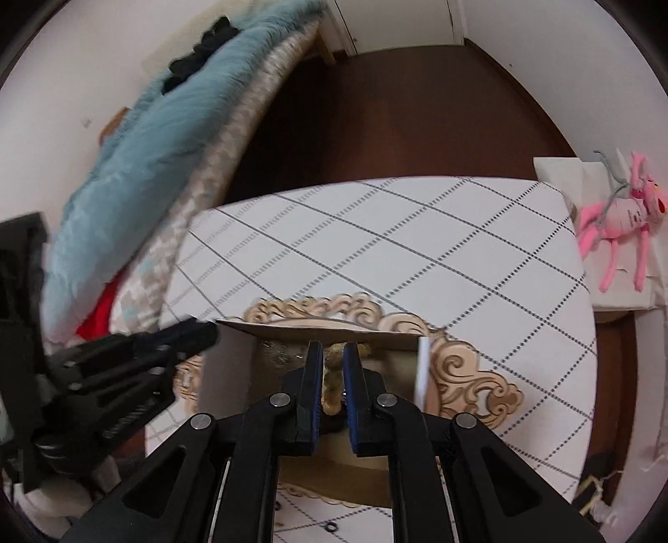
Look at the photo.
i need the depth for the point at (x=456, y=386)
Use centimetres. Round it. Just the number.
19
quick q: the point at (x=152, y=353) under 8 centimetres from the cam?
No.
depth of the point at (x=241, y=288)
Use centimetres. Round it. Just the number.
30
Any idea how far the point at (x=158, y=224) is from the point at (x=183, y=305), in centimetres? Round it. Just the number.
20
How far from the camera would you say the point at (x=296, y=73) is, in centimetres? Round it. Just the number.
152
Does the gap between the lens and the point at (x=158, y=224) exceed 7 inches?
Yes.
